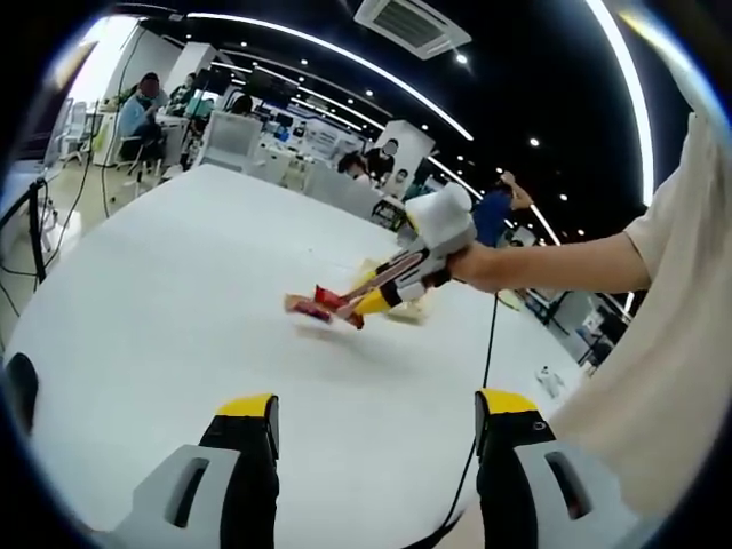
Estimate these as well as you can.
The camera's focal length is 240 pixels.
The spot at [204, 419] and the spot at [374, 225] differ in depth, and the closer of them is the spot at [204, 419].
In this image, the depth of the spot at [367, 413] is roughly 27.7 centimeters.
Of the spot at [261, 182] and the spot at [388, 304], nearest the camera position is the spot at [388, 304].
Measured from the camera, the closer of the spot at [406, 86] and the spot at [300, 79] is the spot at [406, 86].
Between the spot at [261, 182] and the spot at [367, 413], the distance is 99.7 centimeters.
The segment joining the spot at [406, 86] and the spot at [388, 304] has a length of 411.1 centimeters.
